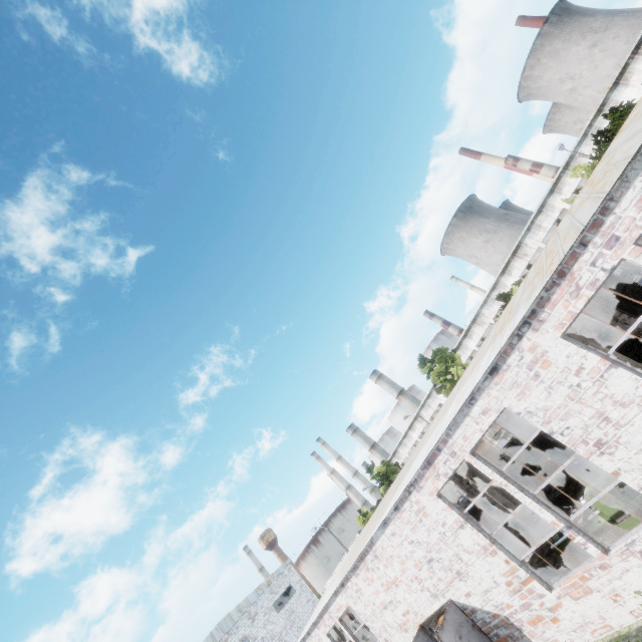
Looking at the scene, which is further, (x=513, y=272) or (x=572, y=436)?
(x=513, y=272)

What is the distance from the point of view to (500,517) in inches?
703

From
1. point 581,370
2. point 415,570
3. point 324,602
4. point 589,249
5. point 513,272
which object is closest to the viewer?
point 589,249

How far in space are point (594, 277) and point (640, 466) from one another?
12.3 ft

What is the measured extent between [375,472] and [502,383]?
29089 millimetres

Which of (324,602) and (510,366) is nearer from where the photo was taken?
(510,366)

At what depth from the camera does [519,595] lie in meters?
8.39

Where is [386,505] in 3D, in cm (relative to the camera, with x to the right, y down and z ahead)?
(266, 745, 1299)

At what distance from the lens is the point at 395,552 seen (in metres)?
10.9

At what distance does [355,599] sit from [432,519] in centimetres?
675

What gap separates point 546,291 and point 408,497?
23.8ft

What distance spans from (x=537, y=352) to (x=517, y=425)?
28914mm

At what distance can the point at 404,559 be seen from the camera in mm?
10734

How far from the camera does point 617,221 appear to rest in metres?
5.50

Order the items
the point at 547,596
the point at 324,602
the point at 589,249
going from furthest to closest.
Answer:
the point at 324,602 > the point at 547,596 > the point at 589,249

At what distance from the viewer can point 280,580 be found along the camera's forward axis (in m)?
37.9

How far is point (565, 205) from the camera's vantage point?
31.8 meters

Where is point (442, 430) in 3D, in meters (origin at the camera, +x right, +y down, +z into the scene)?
(3.31, 2.98, 8.71)

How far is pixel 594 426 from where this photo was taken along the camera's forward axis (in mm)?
6438

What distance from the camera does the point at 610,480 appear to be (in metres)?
7.57

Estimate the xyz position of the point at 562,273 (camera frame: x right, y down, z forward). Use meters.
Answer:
(4.63, -0.91, 6.16)

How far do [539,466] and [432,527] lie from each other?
38.6ft

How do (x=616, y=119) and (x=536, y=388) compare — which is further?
(x=616, y=119)
